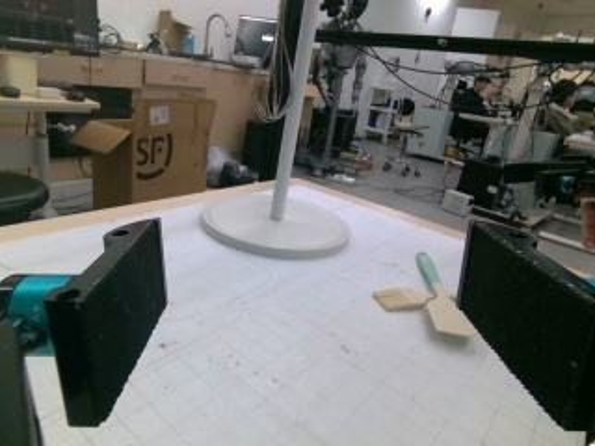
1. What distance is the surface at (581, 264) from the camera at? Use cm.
That's 257.4 centimetres.
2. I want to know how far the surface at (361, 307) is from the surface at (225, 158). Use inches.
It's about 99.2 inches.
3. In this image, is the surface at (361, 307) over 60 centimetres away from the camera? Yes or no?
No.
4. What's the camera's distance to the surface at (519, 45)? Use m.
It's 1.079 metres away.
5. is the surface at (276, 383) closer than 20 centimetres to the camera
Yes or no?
No.
